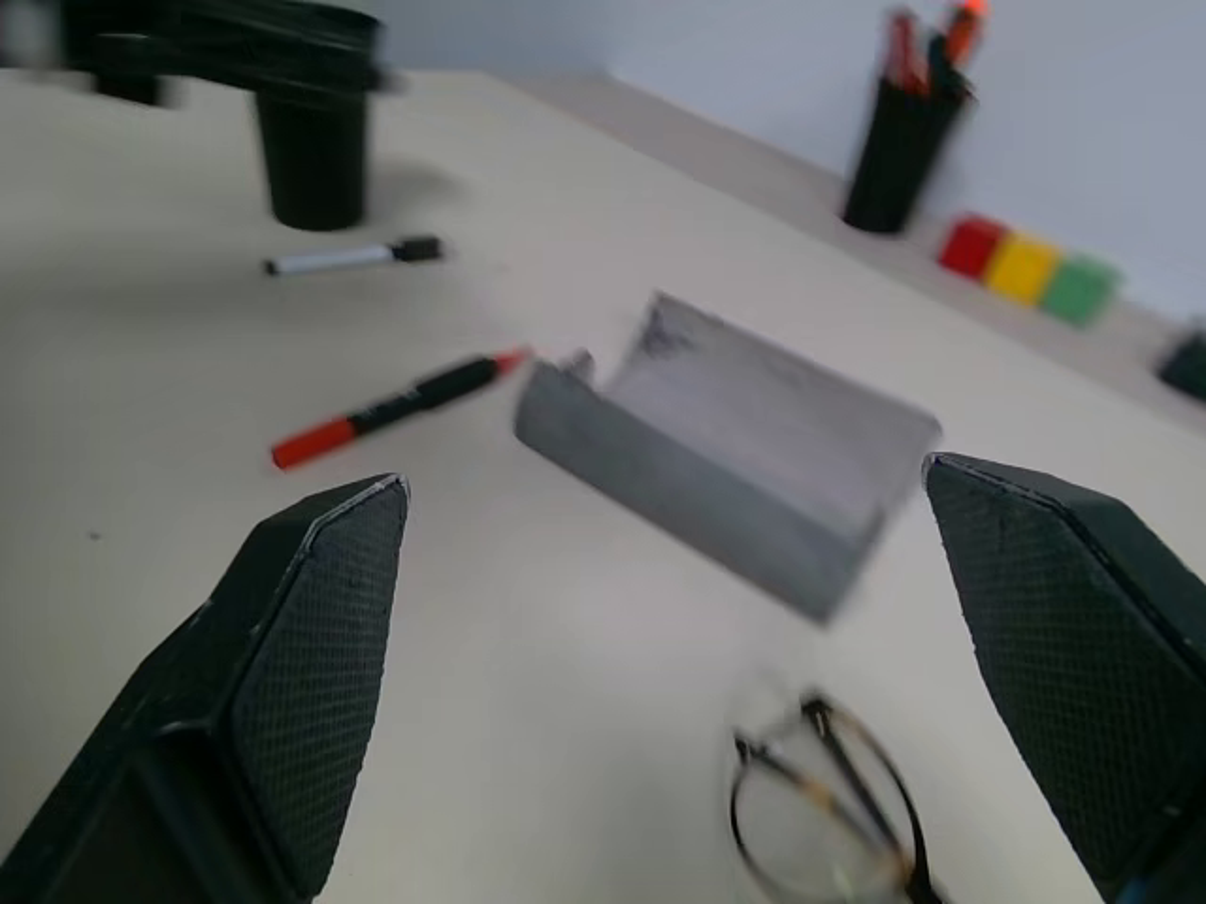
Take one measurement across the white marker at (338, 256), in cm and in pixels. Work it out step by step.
True size ≈ 10.4 cm
Edges: (264, 264), (444, 247)
Apparent size = sqrt((444 - 264)^2 + (264 - 247)^2) = 181 px
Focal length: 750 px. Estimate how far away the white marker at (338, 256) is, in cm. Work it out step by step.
Depth = focal length * true size / apparent size = 750 * 10.4 / 181 = 43.1 cm
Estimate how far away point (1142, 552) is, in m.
0.068
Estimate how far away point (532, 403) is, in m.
0.313
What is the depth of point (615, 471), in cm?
30.2
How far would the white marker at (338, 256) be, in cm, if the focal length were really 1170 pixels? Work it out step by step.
Depth = focal length * true size / apparent size = 1170 * 10.4 / 181 = 67.2 cm
